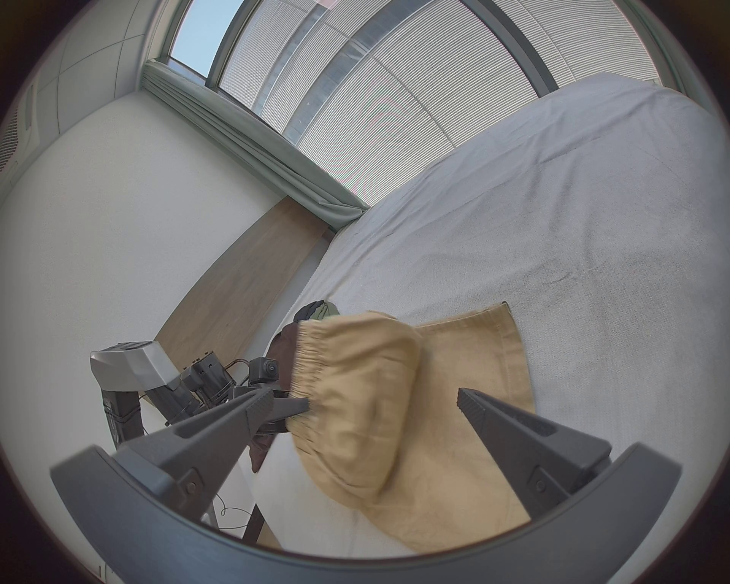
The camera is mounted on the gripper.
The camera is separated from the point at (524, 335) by 0.170m.
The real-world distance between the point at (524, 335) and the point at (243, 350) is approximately 1.046m.
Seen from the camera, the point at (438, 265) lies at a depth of 0.356m.
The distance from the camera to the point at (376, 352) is 0.198m.
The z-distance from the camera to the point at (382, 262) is 0.551m.
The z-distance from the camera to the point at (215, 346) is 0.773m.
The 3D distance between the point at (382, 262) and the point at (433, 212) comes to 0.204m.
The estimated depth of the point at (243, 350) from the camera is 0.851m.
